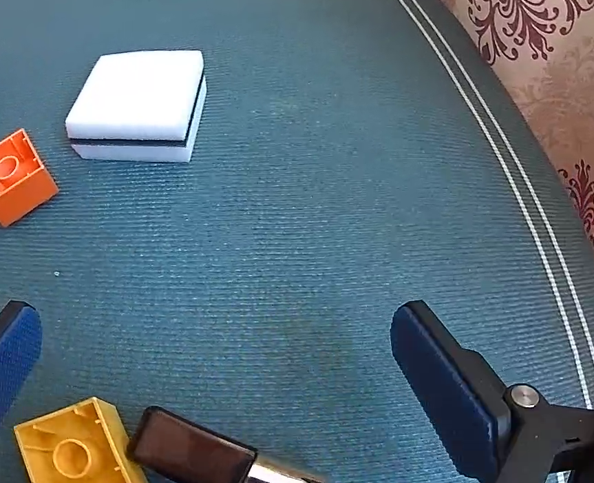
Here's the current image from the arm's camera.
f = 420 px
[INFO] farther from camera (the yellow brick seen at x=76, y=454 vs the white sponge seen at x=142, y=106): the white sponge
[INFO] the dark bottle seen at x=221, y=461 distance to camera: 109 mm
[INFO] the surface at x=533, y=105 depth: 235 mm
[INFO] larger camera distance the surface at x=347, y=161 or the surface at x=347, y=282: the surface at x=347, y=161
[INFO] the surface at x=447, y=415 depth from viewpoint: 86 mm
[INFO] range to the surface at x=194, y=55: 176 mm
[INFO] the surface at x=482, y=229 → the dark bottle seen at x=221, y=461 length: 138 mm
